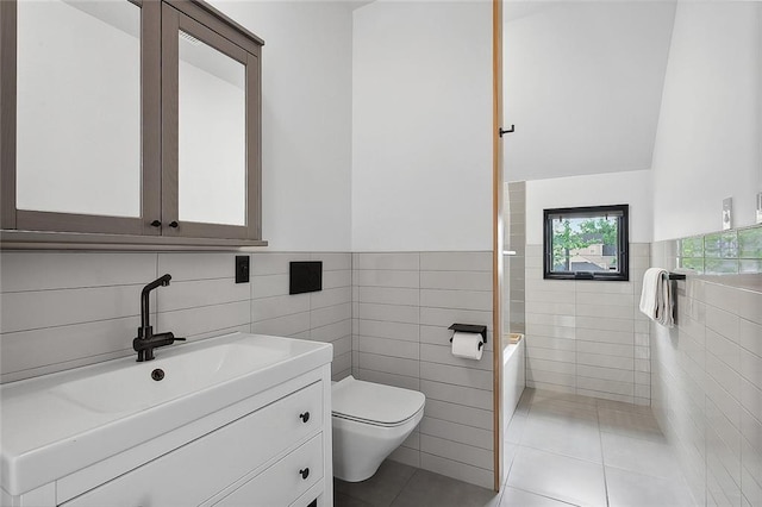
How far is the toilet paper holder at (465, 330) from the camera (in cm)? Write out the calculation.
Edges: (448, 329), (487, 333)
Actual span ≈ 20.0 cm
Span in the image = √((487 - 448)² + (333 - 329)²) = 39 px
Focal length ≈ 390 px
Depth = focal length × actual span / span in the image = 390 × 20.0 / 39 = 200.0 cm
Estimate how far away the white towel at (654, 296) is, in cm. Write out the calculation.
Edges: (658, 267), (659, 324)
Actual span ≈ 32.1 cm
Span in the image = √((659 - 658)² + (324 - 267)²) = 57 px
Depth = focal length × actual span / span in the image = 390 × 32.1 / 57 = 219.6 cm
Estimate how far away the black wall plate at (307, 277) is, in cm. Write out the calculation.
Edges: (305, 260), (305, 293)
Actual span ≈ 16.5 cm
Span in the image = 293 - 260 = 33 px
Depth = focal length × actual span / span in the image = 390 × 16.5 / 33 = 195.0 cm
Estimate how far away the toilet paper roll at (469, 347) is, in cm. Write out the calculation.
Edges: (451, 346), (484, 346)
Actual span ≈ 16.4 cm
Span in the image = 484 - 451 = 33 px
Depth = focal length × actual span / span in the image = 390 × 16.4 / 33 = 193.8 cm
